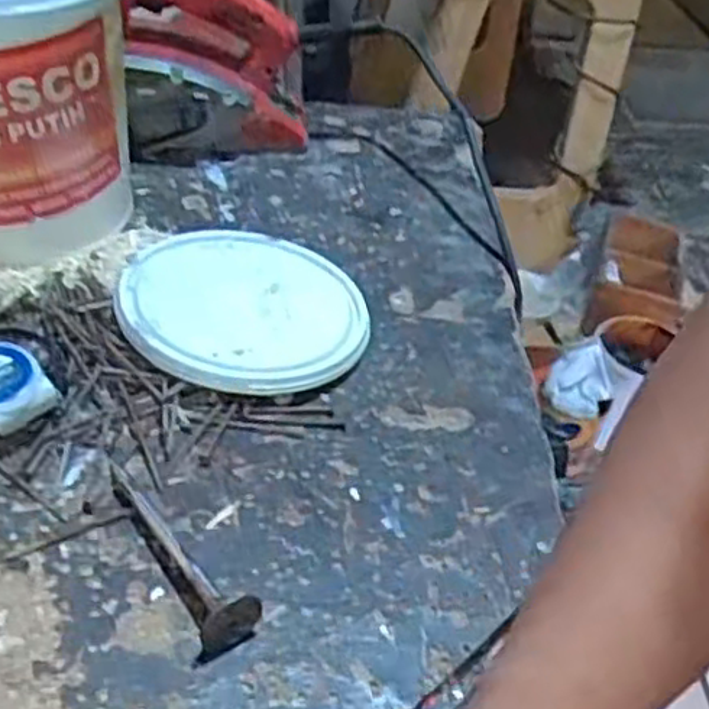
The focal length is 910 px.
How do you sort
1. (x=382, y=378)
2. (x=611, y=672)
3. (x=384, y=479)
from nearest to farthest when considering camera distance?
(x=611, y=672) → (x=384, y=479) → (x=382, y=378)

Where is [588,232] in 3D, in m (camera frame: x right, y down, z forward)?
(0.511, -0.266, 2.056)

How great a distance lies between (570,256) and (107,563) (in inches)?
67.73

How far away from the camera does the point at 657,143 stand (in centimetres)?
276.6

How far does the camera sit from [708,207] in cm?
243.9

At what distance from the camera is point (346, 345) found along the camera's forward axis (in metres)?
0.610

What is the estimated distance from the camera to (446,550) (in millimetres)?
513

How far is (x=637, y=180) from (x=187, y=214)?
2128mm

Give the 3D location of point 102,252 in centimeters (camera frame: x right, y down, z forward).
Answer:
(-18.7, -7.5, 66.8)

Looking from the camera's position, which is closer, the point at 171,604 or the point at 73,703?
the point at 73,703

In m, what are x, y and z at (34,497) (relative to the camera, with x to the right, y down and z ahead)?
(-0.182, 0.081, 0.501)

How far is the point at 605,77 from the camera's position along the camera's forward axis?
178.9 cm

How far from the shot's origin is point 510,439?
586mm

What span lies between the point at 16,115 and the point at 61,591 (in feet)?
0.994

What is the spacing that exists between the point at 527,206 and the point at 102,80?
58.02 inches

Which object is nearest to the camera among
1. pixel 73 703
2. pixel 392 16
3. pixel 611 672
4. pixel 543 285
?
pixel 611 672

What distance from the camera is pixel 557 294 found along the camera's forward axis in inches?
80.27

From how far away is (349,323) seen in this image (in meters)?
0.624

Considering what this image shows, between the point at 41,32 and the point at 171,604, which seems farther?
the point at 41,32

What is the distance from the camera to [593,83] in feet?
5.818

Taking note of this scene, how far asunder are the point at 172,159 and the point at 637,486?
56.0 centimetres

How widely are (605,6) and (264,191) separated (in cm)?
124.3

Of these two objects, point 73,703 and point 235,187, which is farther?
point 235,187
